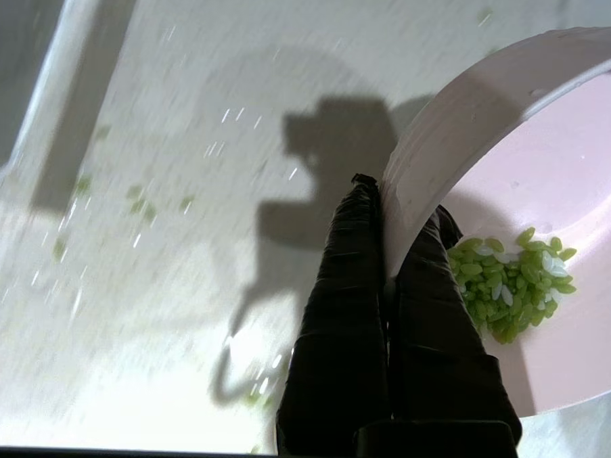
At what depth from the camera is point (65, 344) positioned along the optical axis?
11.32 inches

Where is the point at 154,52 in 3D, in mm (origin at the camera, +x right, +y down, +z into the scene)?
(-103, -121, 314)

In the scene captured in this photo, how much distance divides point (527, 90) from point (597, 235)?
0.105 meters

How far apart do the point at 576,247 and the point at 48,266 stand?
29.7 cm

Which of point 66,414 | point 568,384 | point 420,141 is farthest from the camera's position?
point 66,414

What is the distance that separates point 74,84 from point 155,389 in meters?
0.205

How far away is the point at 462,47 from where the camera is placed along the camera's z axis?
336 millimetres

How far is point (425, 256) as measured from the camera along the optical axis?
0.345 feet

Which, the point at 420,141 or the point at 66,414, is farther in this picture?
the point at 66,414

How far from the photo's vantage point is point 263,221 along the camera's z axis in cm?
30.7

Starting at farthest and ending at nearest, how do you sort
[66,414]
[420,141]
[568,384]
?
[66,414], [568,384], [420,141]

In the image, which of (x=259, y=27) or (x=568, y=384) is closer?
(x=568, y=384)

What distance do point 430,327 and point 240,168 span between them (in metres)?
0.241

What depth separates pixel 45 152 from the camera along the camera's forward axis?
0.297 metres

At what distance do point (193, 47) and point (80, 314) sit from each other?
195 millimetres

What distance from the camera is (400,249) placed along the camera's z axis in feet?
0.329

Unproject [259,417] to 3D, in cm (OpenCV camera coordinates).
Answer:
(-2.9, 12.3, 29.1)

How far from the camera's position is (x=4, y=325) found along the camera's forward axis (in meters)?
0.286

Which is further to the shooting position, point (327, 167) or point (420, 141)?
point (327, 167)

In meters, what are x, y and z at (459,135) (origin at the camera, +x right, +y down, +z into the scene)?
(0.036, -0.021, 0.100)

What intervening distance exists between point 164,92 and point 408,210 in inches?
10.03

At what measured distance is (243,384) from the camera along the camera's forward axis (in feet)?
0.959

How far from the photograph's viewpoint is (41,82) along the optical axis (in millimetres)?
296
